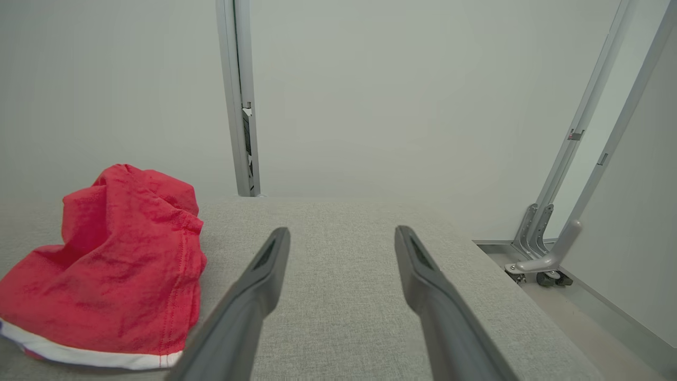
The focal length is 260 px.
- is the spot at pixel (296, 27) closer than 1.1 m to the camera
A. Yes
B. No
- A. Yes
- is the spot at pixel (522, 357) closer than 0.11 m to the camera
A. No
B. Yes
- A. No
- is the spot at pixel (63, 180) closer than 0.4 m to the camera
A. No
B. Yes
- A. No
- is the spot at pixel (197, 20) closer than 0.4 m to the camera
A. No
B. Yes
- A. No
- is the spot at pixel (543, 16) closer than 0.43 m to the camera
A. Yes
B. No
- B. No
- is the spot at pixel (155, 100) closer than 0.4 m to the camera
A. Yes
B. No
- B. No
